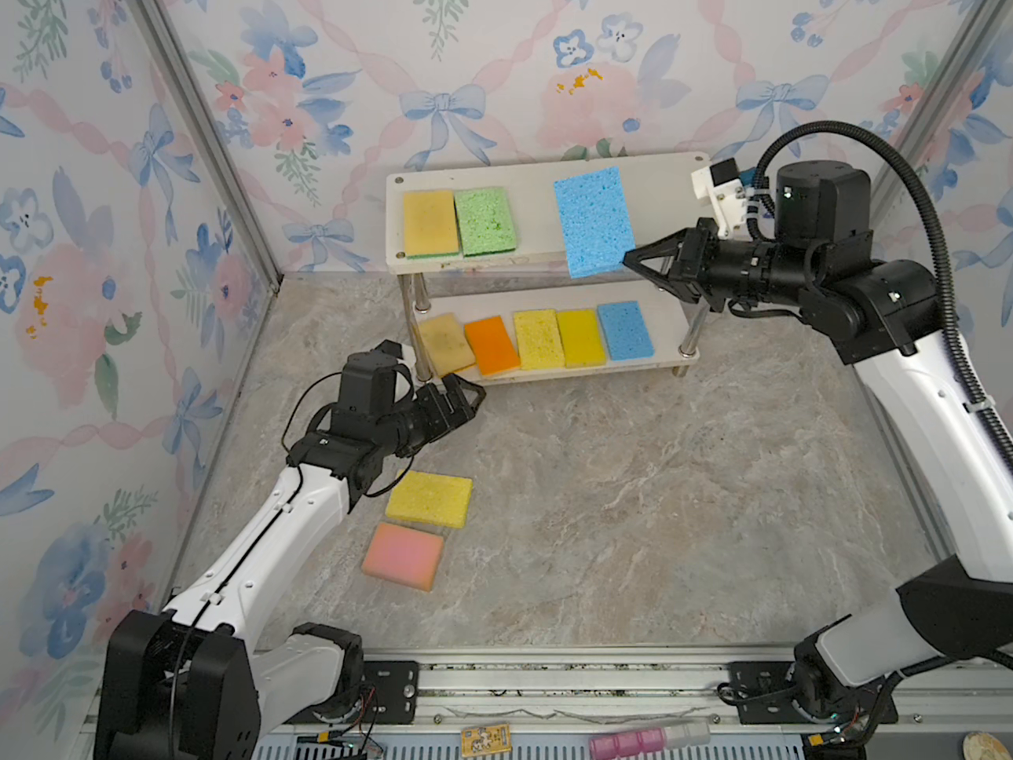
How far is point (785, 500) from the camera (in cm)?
92.6
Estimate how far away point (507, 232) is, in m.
0.775
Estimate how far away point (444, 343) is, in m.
1.015
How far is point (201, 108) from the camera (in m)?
0.956
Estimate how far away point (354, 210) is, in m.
1.137
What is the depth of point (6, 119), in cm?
60.4
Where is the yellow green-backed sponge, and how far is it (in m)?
(431, 221), 0.792 m
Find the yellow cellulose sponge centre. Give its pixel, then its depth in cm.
(539, 337), 102.5 cm
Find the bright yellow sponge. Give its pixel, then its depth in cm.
(579, 327), 104.5 cm
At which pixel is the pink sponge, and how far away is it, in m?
(411, 558), 0.854 m
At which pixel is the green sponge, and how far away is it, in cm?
(484, 215), 79.5 cm
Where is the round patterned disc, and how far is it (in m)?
(985, 754), 0.712 m
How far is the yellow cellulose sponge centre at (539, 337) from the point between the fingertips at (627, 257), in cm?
40.3
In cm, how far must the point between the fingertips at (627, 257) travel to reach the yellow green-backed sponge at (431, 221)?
28.9
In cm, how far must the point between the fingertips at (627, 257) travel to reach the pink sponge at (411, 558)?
53.8
